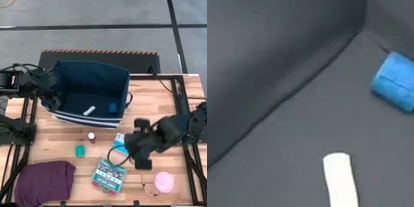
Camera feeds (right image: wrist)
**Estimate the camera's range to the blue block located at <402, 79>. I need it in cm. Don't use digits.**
forty-eight centimetres

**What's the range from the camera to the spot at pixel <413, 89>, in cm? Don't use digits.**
forty-seven centimetres

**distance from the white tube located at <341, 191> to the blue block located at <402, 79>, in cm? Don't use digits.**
fourteen centimetres

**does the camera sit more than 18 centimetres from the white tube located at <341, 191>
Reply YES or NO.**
YES

